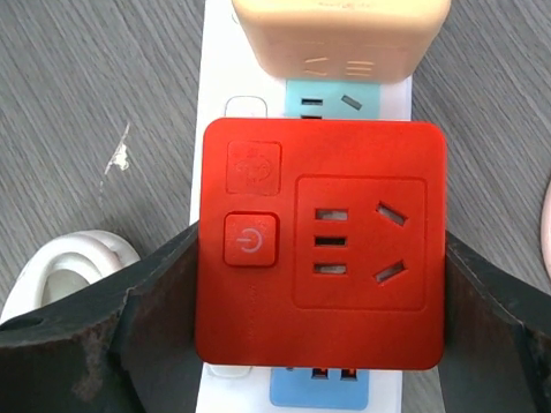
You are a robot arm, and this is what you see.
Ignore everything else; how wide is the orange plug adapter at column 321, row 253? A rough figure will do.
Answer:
6 cm
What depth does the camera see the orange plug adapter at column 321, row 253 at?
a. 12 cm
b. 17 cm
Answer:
a
